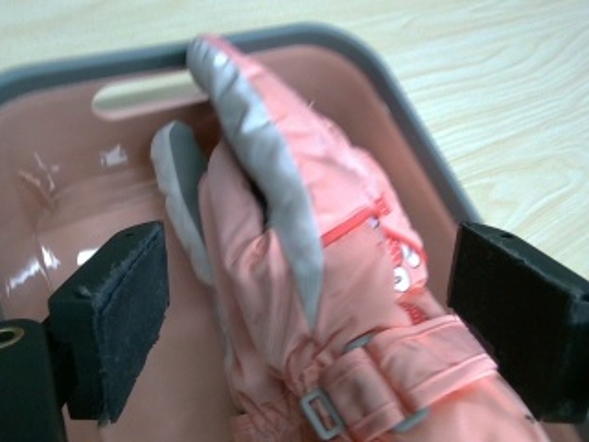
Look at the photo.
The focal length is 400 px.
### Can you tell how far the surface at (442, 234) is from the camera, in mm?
It's about 204 mm away.

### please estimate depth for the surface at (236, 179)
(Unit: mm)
The surface at (236, 179) sits about 162 mm away.

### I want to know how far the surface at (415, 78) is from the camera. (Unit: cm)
It's 34.8 cm away.

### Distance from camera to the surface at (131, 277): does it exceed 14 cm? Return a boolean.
false

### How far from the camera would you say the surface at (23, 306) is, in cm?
Looks like 16.6 cm.

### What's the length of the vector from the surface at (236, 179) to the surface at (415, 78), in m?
Looks like 0.249 m.

